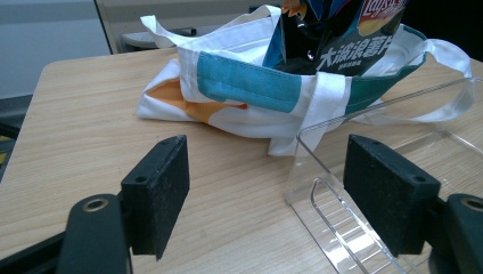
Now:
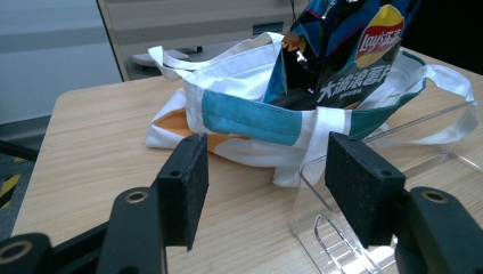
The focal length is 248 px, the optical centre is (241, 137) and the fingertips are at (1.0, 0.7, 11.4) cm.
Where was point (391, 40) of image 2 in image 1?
[395, 7]
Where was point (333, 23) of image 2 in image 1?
out of view
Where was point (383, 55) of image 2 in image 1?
[385, 24]
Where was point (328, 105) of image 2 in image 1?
[328, 71]
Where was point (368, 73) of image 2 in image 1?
[369, 43]
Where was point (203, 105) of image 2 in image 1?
[198, 68]
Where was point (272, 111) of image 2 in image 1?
[271, 74]
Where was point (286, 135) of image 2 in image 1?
[284, 101]
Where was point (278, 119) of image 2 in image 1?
[276, 83]
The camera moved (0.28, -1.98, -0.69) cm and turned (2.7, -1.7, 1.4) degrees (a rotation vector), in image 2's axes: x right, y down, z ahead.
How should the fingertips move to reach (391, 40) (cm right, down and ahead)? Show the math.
Same point in image 1: (395, 7)
Lens distortion: small
Corrected for the turn = (395, 7) rotated by (-2.7, 1.7, -1.4) degrees = (398, 16)
Parallax in y = 16 - 40 = -24 px
Pixels from centre = 16 - 137 = -121 px
Depth = (focal length · move down - pixels from centre · move ahead) / parallax = (248 · (-1.98) - (-121) · (-0.69)) / (-24) = (-491.04 - 83.49) / (-24) = -574.53 / (-24) = 23.9 cm
Right of the camera = (x - centre x) · depth / focal length = (391 - 241) · 23.9 / 248 = 14.5 cm
Down from the camera = (y - centre y) · depth / focal length = (40 - 137) · 23.9 / 248 = -9.3 cm
Offset = (right, down, depth) - fingertips = (14.5, -9.3, 23.9) - (1.0, 0.7, 11.4) = (13.5, -10.0, 12.5) cm
Between the fingers? no
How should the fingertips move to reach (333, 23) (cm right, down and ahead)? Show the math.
Same point in image 1: out of view, so can't triangulate
Estimated depth ≈ 19.8 cm
Right of the camera = (x - centre x) · depth / focal length = (333 - 241) · 19.8 / 248 = 7.3 cm
Down from the camera = (y - centre y) · depth / focal length = (23 - 137) · 19.8 / 248 = -9.1 cm
Offset = (right, down, depth) - fingertips = (7.3, -9.1, 19.8) - (1.0, 0.7, 11.4) = (6.3, -9.8, 8.4) cm
Between the fingers? no
